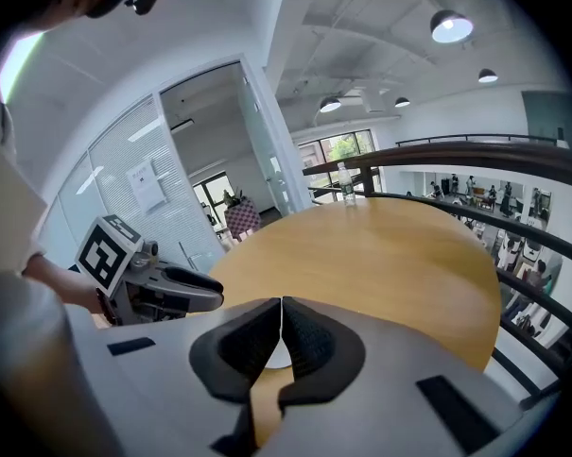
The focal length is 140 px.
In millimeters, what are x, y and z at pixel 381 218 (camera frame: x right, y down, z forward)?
(366, -37, 488)

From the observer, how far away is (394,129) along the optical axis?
4326mm

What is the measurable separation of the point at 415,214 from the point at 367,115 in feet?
19.362

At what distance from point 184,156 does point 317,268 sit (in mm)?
4393

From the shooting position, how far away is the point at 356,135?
481.7cm

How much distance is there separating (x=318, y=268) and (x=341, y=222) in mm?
284

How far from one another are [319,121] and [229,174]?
320.7 cm

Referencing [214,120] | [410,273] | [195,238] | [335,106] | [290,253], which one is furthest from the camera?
[214,120]

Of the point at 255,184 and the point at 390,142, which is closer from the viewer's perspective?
the point at 255,184

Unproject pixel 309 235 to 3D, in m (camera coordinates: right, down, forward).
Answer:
(0.098, 0.030, 0.587)

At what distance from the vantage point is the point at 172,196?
3.717 feet

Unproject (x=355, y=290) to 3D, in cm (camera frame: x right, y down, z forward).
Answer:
(14.9, 13.4, 27.8)

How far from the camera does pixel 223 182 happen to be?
3891mm

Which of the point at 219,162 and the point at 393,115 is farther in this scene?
the point at 393,115

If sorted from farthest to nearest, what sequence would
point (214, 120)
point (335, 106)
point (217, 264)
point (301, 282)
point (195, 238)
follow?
1. point (214, 120)
2. point (335, 106)
3. point (195, 238)
4. point (217, 264)
5. point (301, 282)

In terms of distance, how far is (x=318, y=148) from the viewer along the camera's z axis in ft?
15.072

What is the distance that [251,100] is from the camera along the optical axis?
3.840 ft

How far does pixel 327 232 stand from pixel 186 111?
397.9cm

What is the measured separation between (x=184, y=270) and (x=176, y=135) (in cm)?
456.2

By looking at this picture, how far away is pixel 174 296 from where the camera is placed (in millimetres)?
127

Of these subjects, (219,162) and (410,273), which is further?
(219,162)

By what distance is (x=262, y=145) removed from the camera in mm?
1649

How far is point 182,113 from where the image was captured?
7.422 ft
